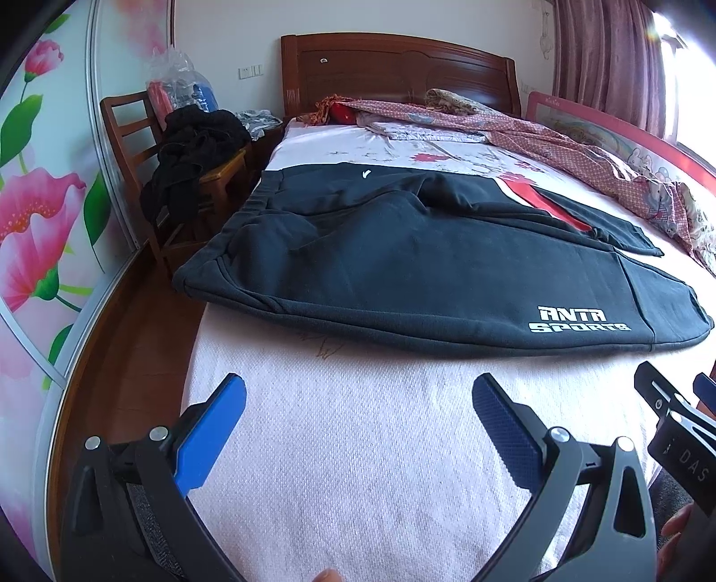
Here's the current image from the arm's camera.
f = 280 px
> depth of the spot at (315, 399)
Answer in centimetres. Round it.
16 cm.
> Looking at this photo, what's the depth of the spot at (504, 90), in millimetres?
1450 mm.
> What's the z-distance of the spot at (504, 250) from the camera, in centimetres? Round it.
28 cm.
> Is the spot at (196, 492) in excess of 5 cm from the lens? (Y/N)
Y.
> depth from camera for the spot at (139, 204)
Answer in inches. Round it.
27 in.
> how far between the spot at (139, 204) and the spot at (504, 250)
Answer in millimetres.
1043 mm.
